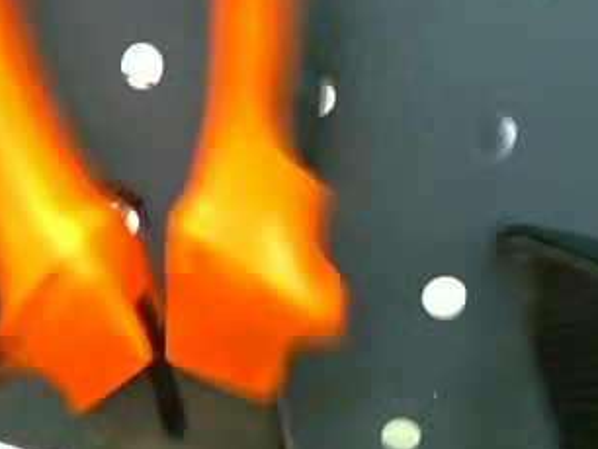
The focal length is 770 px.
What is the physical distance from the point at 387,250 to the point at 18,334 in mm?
53

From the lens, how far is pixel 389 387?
123 millimetres

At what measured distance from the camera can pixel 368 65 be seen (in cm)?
10.5

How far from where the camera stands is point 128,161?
0.109 m

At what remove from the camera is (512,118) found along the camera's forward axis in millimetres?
108

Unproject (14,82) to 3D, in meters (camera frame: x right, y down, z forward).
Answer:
(-0.035, -0.017, 0.090)

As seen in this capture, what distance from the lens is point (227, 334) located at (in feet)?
0.307

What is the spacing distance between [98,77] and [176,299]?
0.113 ft

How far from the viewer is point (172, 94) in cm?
10.6

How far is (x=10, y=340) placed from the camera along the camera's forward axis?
88 mm

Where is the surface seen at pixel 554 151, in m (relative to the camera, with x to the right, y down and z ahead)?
(0.034, -0.010, 0.109)

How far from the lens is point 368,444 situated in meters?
0.126

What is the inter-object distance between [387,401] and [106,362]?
0.158ft

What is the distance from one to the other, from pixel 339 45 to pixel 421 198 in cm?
2.5

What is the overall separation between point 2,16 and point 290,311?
52 millimetres

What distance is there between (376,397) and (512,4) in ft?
0.199

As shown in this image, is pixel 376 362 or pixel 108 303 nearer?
pixel 108 303

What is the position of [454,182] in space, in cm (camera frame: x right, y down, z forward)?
(2.1, -0.6, 11.1)

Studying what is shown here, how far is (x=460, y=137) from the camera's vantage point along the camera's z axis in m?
0.109

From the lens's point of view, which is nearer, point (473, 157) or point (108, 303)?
point (108, 303)
